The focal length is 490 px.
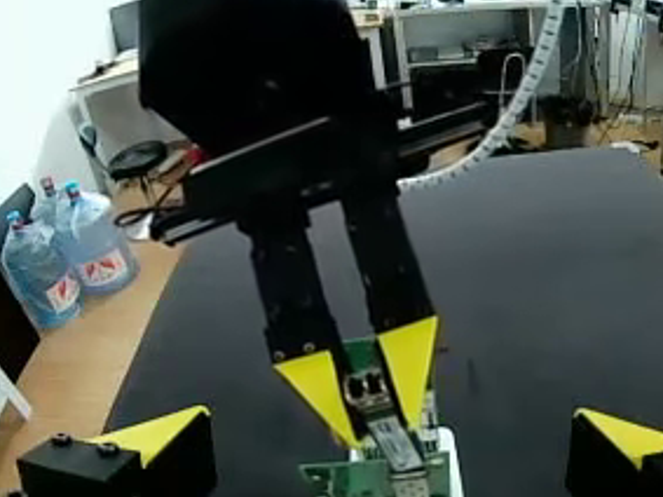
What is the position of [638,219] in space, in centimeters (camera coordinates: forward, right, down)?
(52.5, 37.8, -3.5)

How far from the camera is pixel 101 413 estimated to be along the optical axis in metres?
1.426

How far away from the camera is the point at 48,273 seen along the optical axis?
1769mm

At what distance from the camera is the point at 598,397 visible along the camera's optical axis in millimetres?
350

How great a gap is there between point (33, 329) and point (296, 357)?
201.3cm

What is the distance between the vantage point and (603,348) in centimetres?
39.0

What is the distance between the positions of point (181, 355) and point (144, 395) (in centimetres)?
6.1

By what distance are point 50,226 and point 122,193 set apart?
1.073 meters

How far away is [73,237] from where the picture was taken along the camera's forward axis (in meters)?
1.811

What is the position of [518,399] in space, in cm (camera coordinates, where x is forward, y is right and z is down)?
(37.1, 15.1, 12.6)

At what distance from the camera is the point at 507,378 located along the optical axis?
392mm

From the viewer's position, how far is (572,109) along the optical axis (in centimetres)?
227.1

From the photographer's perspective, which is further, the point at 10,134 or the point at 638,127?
the point at 638,127

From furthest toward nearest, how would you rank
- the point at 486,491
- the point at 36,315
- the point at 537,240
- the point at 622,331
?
the point at 36,315, the point at 537,240, the point at 622,331, the point at 486,491

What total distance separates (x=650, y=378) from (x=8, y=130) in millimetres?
2621

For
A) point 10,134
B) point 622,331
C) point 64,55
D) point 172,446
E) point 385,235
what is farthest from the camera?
point 64,55

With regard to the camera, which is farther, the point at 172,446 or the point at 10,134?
the point at 10,134

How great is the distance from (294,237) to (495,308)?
33.2cm

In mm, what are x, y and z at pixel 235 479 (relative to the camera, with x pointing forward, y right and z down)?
(362, -81, 185)

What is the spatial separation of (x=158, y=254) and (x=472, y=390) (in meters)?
2.021

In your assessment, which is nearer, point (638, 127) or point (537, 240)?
point (537, 240)

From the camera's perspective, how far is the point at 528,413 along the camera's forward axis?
14.08 inches

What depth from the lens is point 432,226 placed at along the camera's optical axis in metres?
0.604
